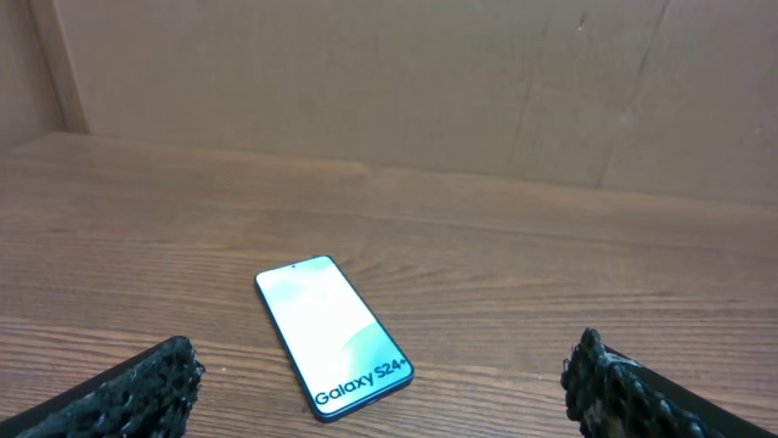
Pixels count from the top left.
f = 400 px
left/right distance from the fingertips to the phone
It's 1.1 inches to the left.
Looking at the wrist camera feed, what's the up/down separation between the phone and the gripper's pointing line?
Roughly 5.7 inches down.
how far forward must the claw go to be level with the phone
That'd be 5.5 inches.
